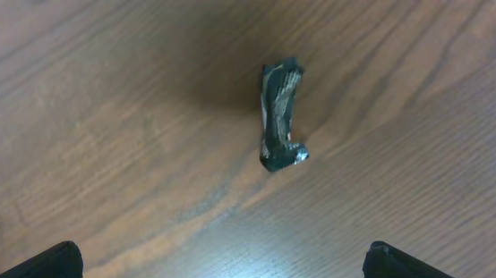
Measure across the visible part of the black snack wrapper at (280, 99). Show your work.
Physical span ≈ 7.5 cm
Opposite edges: (278, 63), (284, 167)
Span in the image = √((284 − 278)² + (167 − 63)²) = 104 px
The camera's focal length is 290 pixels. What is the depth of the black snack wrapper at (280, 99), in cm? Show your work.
Depth = focal length × physical span ÷ span in the image = 290 × 7.5 ÷ 104 = 20.9 cm
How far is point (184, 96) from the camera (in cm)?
23.5
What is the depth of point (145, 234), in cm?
23.7
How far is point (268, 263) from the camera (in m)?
0.222
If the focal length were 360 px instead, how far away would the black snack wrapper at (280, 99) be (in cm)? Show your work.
Depth = focal length × physical span ÷ span in the image = 360 × 7.5 ÷ 104 = 26.0 cm
